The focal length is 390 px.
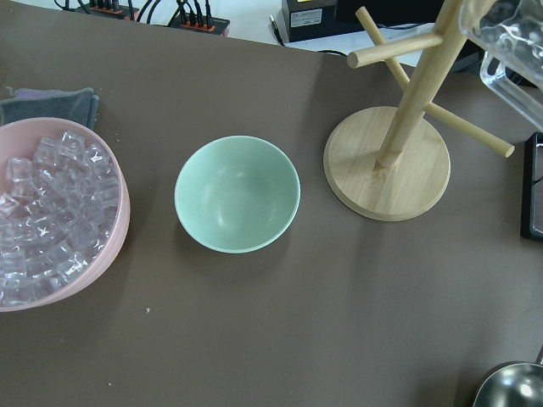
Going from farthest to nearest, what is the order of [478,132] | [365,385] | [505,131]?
1. [505,131]
2. [365,385]
3. [478,132]

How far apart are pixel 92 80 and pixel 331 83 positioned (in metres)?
0.328

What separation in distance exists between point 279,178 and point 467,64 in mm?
389

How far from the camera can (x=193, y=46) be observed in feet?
1.827

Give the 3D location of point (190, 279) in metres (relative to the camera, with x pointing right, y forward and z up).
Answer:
(-0.093, 0.444, -0.087)

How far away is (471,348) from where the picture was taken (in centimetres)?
40.7

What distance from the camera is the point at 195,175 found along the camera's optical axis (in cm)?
44.0

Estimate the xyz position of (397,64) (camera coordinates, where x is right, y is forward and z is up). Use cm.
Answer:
(11.2, 35.3, 12.5)

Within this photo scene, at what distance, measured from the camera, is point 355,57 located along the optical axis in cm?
23.6

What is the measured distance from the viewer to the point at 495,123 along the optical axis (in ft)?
1.626

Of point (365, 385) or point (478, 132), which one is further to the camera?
point (365, 385)

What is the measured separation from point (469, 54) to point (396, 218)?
34.2 centimetres

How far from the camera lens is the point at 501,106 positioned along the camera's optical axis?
50.3 centimetres

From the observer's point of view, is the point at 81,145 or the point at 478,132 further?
the point at 81,145

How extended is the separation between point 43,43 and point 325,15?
430 millimetres

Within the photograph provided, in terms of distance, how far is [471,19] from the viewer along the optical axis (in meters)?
0.226

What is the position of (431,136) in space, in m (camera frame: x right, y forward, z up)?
(0.194, 0.480, 0.081)

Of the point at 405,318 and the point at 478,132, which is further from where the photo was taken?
the point at 405,318

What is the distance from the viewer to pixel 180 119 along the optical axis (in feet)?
1.694

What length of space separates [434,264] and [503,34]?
0.279 meters

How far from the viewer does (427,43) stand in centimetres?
26.4

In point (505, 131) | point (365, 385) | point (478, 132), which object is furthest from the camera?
point (505, 131)

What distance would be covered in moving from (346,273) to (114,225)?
248mm
